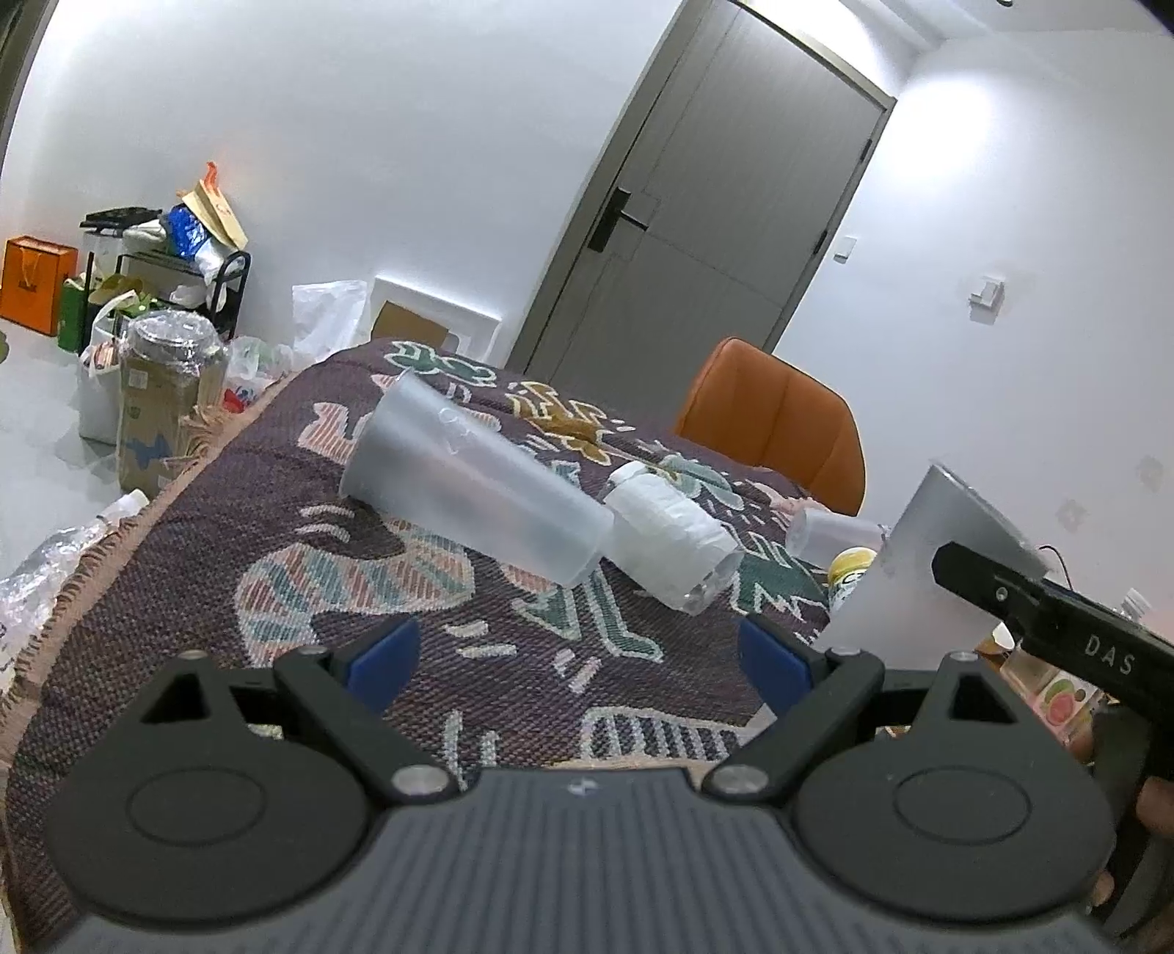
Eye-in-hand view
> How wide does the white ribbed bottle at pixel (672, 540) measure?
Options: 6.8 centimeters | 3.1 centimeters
6.8 centimeters
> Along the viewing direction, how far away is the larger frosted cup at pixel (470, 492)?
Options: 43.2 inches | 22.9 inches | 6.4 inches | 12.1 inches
12.1 inches
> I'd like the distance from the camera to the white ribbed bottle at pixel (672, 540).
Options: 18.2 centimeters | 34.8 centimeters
34.8 centimeters
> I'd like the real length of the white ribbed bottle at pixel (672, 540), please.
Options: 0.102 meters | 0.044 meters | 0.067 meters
0.102 meters
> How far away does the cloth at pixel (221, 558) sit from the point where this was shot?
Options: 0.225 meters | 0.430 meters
0.225 meters
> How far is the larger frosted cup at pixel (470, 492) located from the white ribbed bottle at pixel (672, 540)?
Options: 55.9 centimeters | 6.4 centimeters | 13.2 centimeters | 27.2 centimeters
13.2 centimeters
